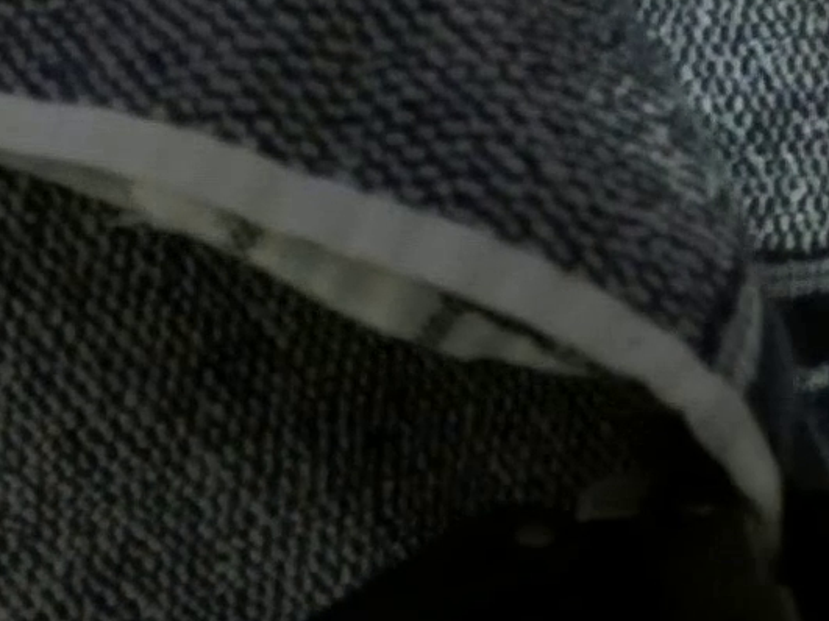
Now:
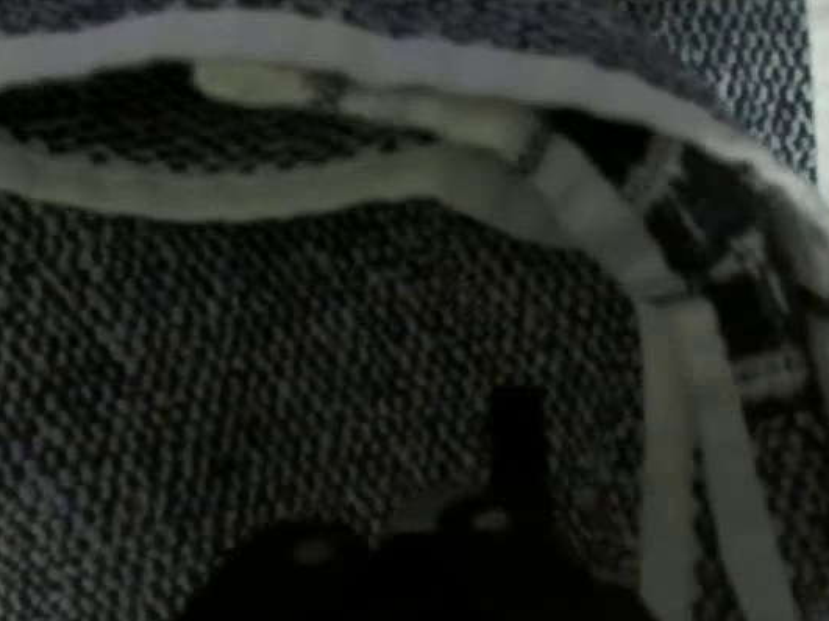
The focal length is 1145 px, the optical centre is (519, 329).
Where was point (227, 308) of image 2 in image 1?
hidden
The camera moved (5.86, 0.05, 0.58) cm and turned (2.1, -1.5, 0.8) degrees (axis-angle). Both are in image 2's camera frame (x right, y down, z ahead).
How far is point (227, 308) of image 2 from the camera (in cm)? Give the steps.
In image 1: hidden, so can't triangulate
Depth ≈ 19.5 cm
